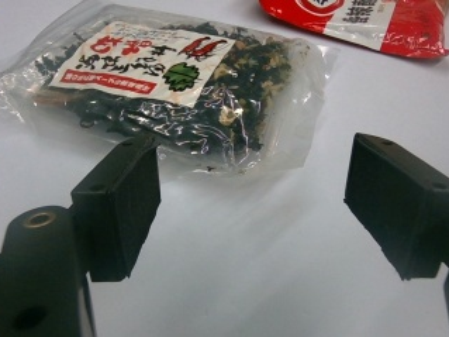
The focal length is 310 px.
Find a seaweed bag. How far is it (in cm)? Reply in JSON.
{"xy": [128, 71], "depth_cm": 22.8}
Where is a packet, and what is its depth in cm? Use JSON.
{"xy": [396, 26], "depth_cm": 30.2}
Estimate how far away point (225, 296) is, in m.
0.157
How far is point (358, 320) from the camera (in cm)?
15.3
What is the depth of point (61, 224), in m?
0.071
